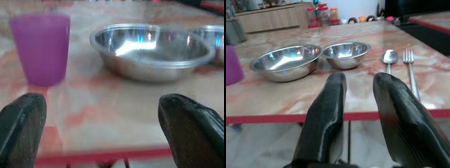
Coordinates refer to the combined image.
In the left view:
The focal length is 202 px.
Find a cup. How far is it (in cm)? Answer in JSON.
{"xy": [40, 47], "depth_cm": 23.5}
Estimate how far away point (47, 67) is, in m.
0.253
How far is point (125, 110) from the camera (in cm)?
23.0
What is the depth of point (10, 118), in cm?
7.0
